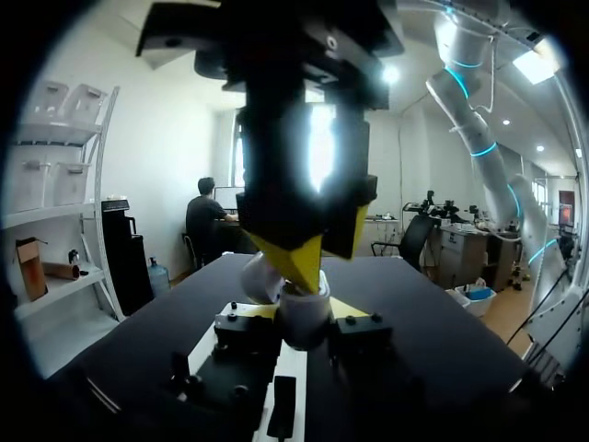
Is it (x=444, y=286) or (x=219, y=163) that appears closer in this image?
(x=444, y=286)

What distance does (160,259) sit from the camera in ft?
5.780

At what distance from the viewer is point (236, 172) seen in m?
2.993

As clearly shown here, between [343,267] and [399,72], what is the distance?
2715 mm

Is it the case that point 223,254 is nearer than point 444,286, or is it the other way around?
point 223,254

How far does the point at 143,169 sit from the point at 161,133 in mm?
537

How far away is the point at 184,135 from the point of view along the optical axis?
6.784 ft

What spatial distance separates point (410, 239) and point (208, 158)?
2989 mm

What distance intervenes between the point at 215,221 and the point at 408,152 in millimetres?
3006

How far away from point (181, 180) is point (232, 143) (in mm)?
1159

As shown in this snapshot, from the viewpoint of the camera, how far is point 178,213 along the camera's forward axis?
82.98 inches

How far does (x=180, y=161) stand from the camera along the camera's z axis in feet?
6.840

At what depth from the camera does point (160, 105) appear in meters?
1.494

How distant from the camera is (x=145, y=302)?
1113mm

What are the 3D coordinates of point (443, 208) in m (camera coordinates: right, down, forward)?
(1.383, -0.165, 1.551)

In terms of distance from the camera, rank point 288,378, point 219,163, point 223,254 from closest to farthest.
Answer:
point 288,378 → point 223,254 → point 219,163

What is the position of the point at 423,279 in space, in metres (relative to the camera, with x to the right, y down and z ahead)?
(0.340, 0.153, 0.456)

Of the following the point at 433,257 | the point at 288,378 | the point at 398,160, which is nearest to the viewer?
the point at 288,378

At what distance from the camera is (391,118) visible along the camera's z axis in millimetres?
2637

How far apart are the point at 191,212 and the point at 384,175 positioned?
8.842ft

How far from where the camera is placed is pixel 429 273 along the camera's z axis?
1769 mm

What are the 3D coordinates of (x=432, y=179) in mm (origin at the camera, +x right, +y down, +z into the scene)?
(2017, -723, 2490)
